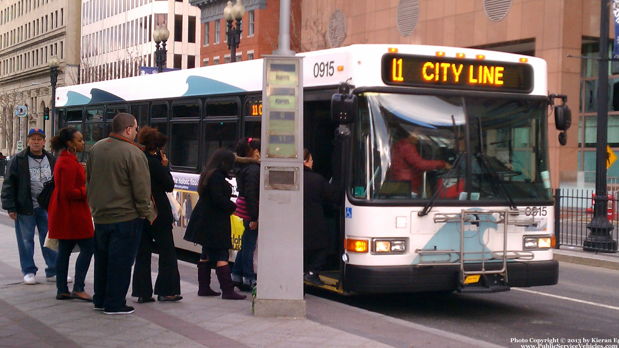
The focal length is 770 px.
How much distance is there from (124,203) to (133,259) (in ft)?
2.07

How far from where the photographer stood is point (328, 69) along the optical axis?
848 cm

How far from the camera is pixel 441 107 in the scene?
8105mm

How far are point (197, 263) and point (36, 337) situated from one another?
575 cm

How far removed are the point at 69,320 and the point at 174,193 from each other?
526 cm

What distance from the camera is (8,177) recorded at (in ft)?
29.5

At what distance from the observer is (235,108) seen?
1057 centimetres

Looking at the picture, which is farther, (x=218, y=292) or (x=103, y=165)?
(x=218, y=292)

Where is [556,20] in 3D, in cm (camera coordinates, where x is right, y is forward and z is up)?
(913, 2855, 568)

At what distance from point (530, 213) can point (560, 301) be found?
1.76 metres

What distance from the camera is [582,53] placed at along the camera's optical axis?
30.4 m

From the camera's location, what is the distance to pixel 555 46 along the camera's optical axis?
2852 centimetres

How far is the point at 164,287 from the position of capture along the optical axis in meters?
7.96

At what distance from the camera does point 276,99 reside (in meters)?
7.23

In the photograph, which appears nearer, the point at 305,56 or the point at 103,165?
the point at 103,165

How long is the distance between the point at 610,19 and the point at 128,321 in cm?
2810

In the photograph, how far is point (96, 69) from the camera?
6022 centimetres

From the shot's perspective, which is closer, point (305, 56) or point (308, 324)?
point (308, 324)

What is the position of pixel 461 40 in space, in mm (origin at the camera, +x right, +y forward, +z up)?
(6430, 32796, 5674)

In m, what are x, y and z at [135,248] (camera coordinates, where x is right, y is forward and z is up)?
(-1.62, 7.21, -0.69)

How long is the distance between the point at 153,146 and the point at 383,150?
7.56 feet
